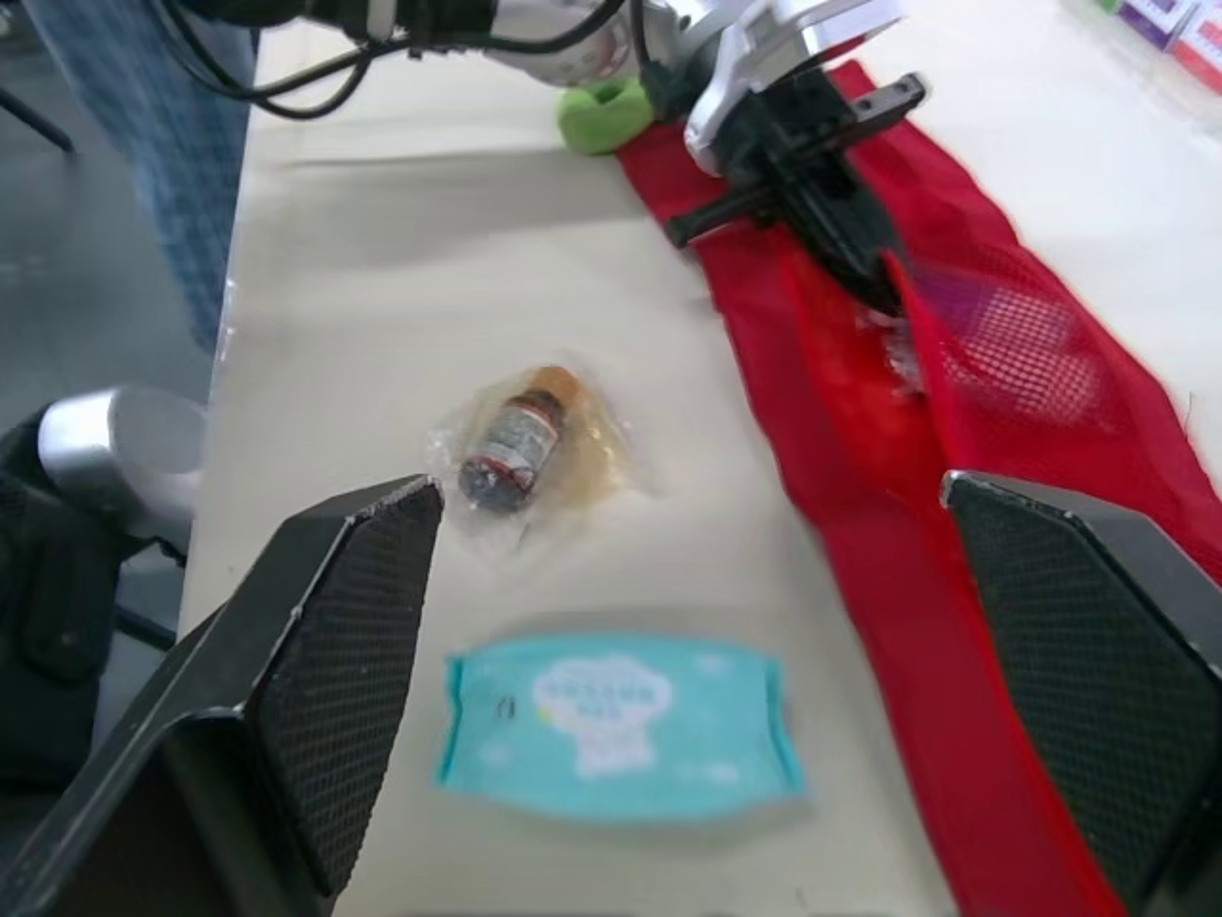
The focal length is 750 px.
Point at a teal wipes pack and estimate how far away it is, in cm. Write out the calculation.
Position in the image: (592, 726)
Opposite edges: (453, 727), (783, 727)
Size in the image = 783 - 453 = 330 px
True size ≈ 9.3 cm
Depth = focal length · true size / size in the image = 750 · 9.3 / 330 = 21.1 cm
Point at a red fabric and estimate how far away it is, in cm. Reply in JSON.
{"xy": [1037, 400], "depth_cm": 28.0}
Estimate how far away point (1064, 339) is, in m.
0.297
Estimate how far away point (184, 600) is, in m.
0.255
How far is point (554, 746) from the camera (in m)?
0.202
